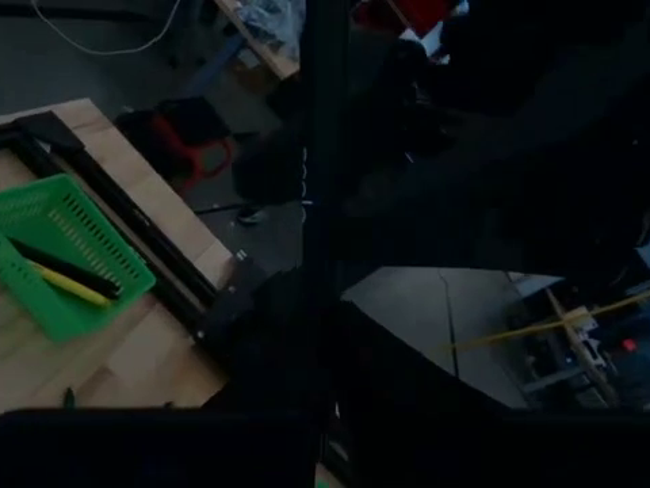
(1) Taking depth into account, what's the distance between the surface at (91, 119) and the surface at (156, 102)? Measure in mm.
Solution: Just about 1961 mm.
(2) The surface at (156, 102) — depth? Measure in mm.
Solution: That's 2369 mm.
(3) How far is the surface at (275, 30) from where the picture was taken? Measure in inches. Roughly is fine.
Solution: Roughly 72 in.
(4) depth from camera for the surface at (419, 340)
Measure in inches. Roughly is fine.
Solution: Looks like 125 in.
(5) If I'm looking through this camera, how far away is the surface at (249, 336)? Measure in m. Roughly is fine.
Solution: About 0.56 m from the camera.
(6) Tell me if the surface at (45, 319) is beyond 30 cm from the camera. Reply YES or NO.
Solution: YES
